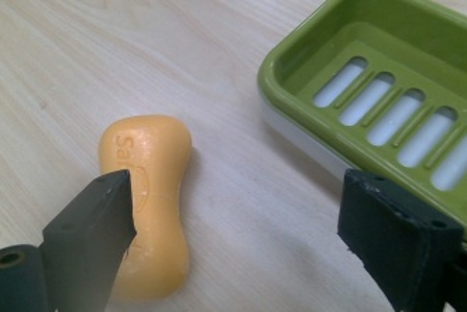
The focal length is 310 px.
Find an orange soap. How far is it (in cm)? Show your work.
Location: (146, 205)
Edge pixels: (146, 116), (146, 298)
Apparent size = 298 - 116 = 182 px
Physical size ≈ 8.6 cm
Distance from the camera = focal length * physical size / apparent size = 310 * 8.6 / 182 = 14.6 cm
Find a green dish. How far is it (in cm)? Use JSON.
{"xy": [407, 106], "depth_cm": 16.2}
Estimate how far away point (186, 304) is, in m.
0.149
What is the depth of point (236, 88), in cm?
19.1
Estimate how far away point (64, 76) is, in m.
0.219
